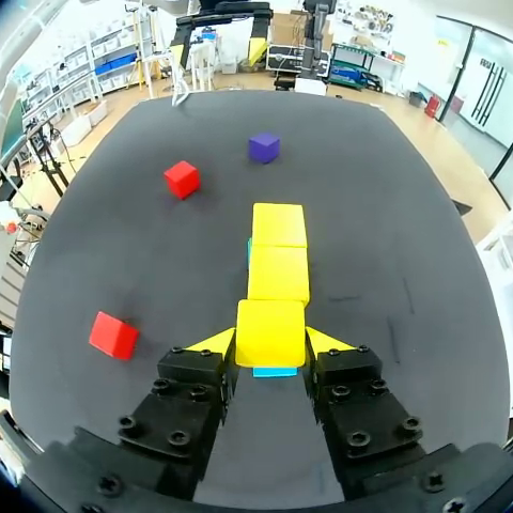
Prompt: Which side of the photo, bottom or top, should a crop start from so that the yellow cube located at (269, 326) disappears before the small purple cube located at (265, 144)?
Response: Bottom

Prompt: When swapping the red cube located at (113, 337) and the small purple cube located at (265, 144), which object travels toward the right of the frame: the red cube located at (113, 337) or the small purple cube located at (265, 144)?
Response: The red cube

Prompt: If the yellow cube located at (269, 326) gets picked up only if it is not closer to the camera than the small purple cube located at (265, 144), does the yellow cube located at (269, 326) get picked up?
Response: No

Prompt: In a depth map from this camera where larger values mean farther, would the small purple cube located at (265, 144) have a smaller value than the yellow cube located at (269, 326)?
Response: No

Prompt: If I tell a helper to swap the yellow cube located at (269, 326) with the red cube located at (113, 337), in which direction would they carry the red cube located at (113, 337) across the image, right or left?
Response: Right

Prompt: Would a line sliding down from the top of the photo reach the small purple cube located at (265, 144) before the yellow cube located at (269, 326)?
Response: Yes

